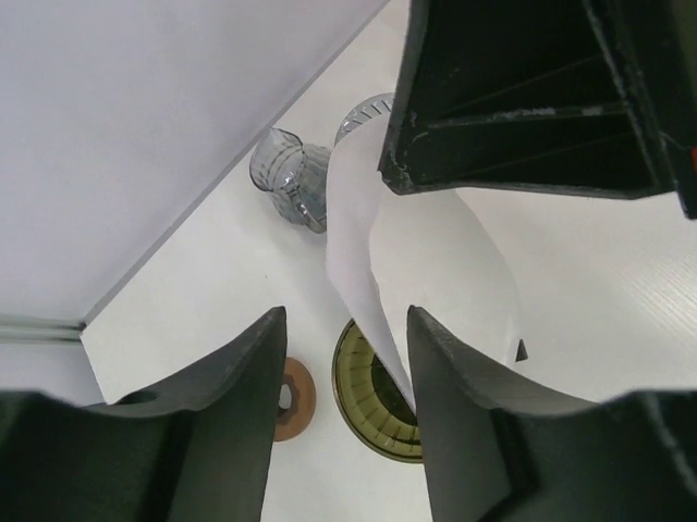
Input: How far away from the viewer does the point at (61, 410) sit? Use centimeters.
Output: 3.9 cm
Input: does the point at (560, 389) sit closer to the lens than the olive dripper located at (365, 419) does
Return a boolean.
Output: false
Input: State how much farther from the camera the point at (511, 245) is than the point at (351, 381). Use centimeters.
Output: 16.9 cm
